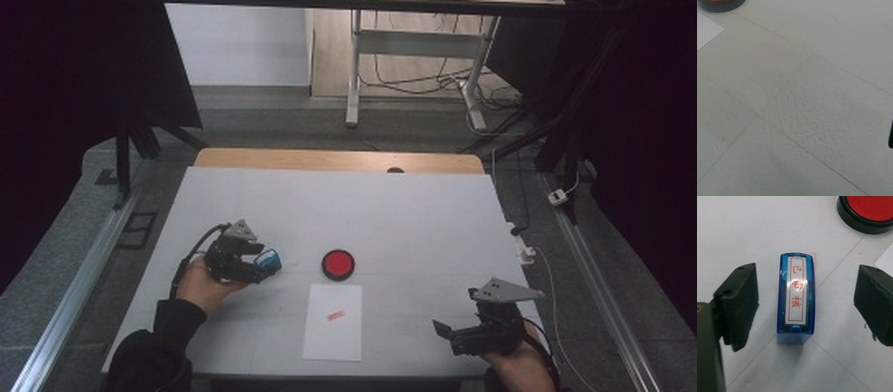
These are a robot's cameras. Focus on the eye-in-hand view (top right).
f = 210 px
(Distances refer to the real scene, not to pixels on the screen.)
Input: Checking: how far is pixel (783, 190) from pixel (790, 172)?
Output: approx 0.6 in
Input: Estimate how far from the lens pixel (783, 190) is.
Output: Roughly 6.4 in.
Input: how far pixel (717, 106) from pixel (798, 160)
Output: The distance is about 3.5 in.
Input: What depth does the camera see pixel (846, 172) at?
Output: I'd estimate 6.8 in.
